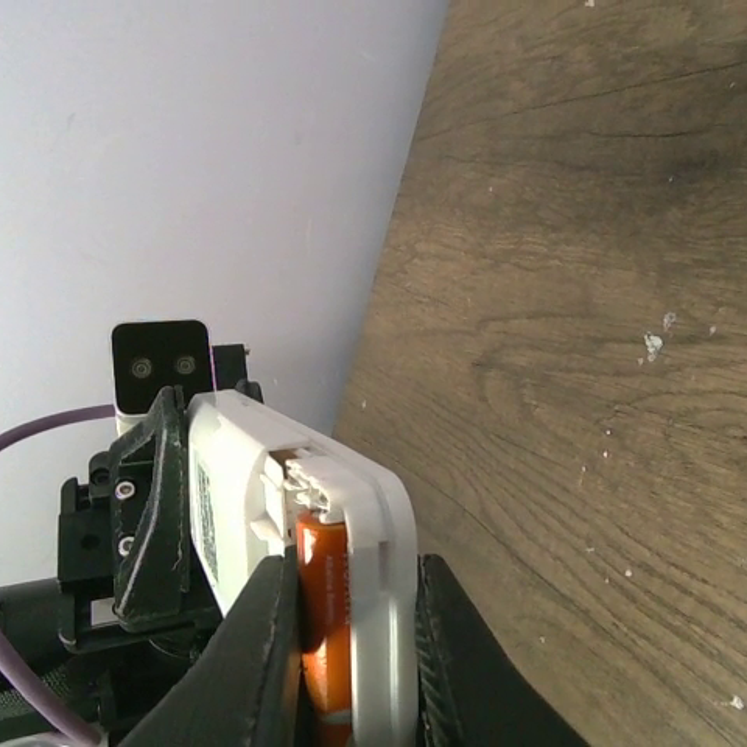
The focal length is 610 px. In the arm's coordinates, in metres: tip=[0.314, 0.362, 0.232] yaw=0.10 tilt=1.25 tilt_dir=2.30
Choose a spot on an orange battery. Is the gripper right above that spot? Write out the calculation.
Orange battery: at (322, 543)
Spot straight below the gripper: right of the picture
Gap right in the picture ~ 0.011 m (as if seen from straight overhead; perspective puts the point's pixel left of the landing spot)
Gap up in the picture ~ 0.004 m
Picture right, in the arm's axes = (cos(yaw), sin(yaw)) = (cos(0.10), sin(0.10)) = (0.995, 0.100)
Picture up, in the arm's axes = (-sin(yaw), cos(yaw)) = (-0.100, 0.995)
Move = gap right * picture right + gap up * picture up = 0.011 * (0.995, 0.100) + 0.004 * (-0.100, 0.995) = (0.011, 0.005) m
New position = tip + move = (0.314, 0.362) + (0.011, 0.005) = (0.325, 0.367) m
Length of the move = sqrt(0.011**2 + 0.005**2) = 0.012 m
Lined up (within 0.02 m)? 0.012 < 0.02, so yes
